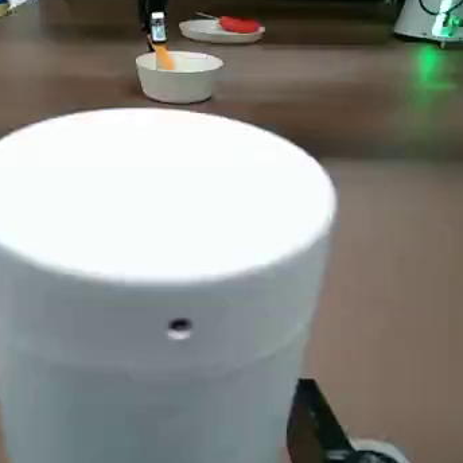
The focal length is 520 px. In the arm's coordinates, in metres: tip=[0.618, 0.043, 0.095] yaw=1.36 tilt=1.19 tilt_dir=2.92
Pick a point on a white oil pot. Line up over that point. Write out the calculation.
White oil pot: pixel (150, 319)
Where the gripper would land: (143, 386)
Error right in the picture ≈ 0.006 m
Error up in the picture ≈ -0.054 m, ignoring height (the point only appears above the landing spot because of the viewpoint)
Picture right, in the arm's axes = (cos(yaw), sin(yaw)) = (cos(1.36), sin(1.36)) = (0.209, 0.978)
Picture up, in the arm's axes = (-sin(yaw), cos(yaw)) = (-0.978, 0.209)
Move = error right · picture right + error up · picture up = 0.006 · (0.209, 0.978) + (-0.054) · (-0.978, 0.209) = (0.054, -0.005) m
New position = tip + move = (0.618, 0.043) + (0.054, -0.005) = (0.672, 0.038) m
Length of the move = √(0.054² + (-0.005)²) = 0.054 m
Lined up to begin with (within 0.02 m)? 0.054 ≥ 0.02, so no
